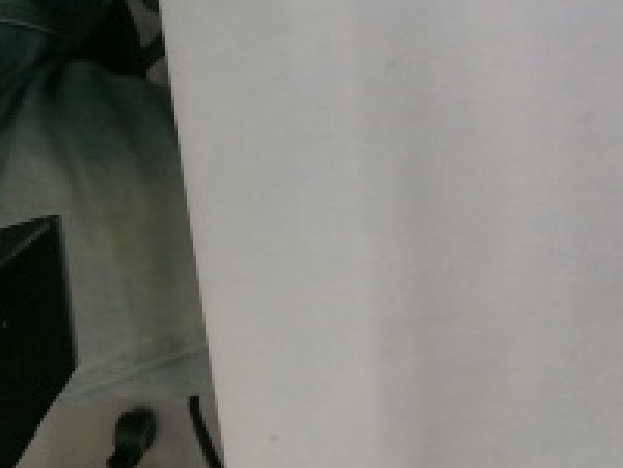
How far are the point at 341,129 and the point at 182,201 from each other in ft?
0.523

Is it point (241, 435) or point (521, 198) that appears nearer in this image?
point (521, 198)

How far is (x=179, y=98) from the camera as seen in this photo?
9.22 inches

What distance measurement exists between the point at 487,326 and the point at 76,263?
0.223 m

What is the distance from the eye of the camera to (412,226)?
22.8cm

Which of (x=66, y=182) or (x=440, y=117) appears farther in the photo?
(x=66, y=182)

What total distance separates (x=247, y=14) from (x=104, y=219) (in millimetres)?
171

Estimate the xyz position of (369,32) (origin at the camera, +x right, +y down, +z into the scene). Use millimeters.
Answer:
(19, -67, 222)

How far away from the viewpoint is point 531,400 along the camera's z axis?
230mm

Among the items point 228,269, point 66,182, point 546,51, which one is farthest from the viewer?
point 66,182

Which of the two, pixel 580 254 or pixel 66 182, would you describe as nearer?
pixel 580 254

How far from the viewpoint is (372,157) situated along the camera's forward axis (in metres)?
0.227

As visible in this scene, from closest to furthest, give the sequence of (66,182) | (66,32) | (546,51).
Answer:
(546,51) → (66,182) → (66,32)

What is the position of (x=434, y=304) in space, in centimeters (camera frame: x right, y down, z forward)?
(4.2, 2.4, 23.0)

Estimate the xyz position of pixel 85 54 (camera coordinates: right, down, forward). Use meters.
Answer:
(-0.142, -0.113, 0.424)

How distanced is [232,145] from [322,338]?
0.074 metres

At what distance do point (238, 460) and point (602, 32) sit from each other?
0.191m

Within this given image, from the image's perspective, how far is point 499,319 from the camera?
228 mm

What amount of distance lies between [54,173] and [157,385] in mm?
126

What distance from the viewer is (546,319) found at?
22.6 cm

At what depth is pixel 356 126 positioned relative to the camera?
22.7cm

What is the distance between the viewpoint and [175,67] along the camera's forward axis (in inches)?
9.16

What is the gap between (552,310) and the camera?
0.226 m
